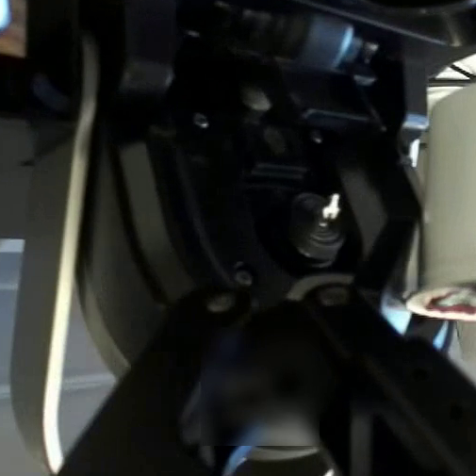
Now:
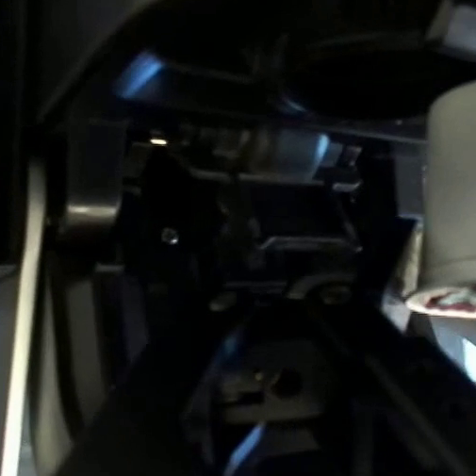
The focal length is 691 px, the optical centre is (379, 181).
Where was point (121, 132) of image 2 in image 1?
[173, 9]
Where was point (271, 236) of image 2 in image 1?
[311, 108]
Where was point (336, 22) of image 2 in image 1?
out of view
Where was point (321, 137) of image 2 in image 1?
[348, 29]
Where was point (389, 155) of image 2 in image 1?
[400, 58]
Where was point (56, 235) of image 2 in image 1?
[112, 101]
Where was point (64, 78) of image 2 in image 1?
out of view
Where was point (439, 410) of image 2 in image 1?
on the gripper
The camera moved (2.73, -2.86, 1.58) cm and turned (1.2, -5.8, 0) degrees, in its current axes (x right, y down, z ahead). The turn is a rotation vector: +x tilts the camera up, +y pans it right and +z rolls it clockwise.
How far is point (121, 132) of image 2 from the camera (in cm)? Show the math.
Same point in image 1: (173, 9)
Lens distortion: small
With the camera's turn undone = (173, 9) rotated by (-1.2, 5.8, 0) degrees = (248, 28)
Shift in x = 248 − 121 = 127 px
Pixels from centre = 248 − 379 = -131 px
Depth = (focal length × move right − pixels from centre × move ahead) ÷ shift = (691 × 2.73 − (-131) × 1.58) ÷ 127 = (1886.43 − (-206.98)) ÷ 127 = 2093.41 ÷ 127 = 16.5 cm
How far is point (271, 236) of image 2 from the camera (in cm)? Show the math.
Same point in image 1: (311, 108)
Lens distortion: small
With the camera's turn undone = (311, 108) rotated by (-1.2, 5.8, 0) degrees = (381, 123)
Shift in y = 123 − 236 = -113 px
Pixels from centre = 123 − 181 = -58 px
Depth = (focal length × move down − pixels from centre × move ahead) ÷ shift = (691 × (-2.86) − (-58) × 1.58) ÷ (-113) = (-1976.26 − (-91.64)) ÷ (-113) = -1884.62 ÷ (-113) = 16.7 cm
